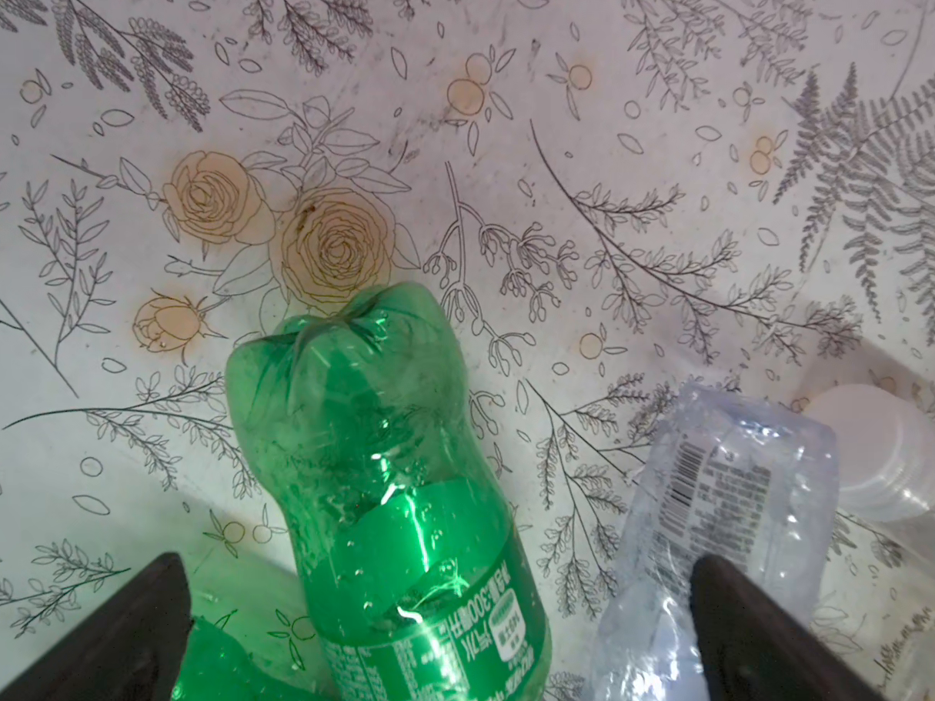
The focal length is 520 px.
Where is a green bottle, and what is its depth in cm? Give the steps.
Position in the image: (348, 391)
Endpoints: (296, 556), (498, 490)
Apparent span = √((498 - 296)² + (556 - 490)²) = 213 px
Physical span ≈ 5.4 cm
Distance from the camera = focal length × physical span / apparent span = 520 × 5.4 / 213 = 13.2 cm
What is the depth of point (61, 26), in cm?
15.2
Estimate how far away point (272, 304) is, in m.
0.167
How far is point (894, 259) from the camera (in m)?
0.209
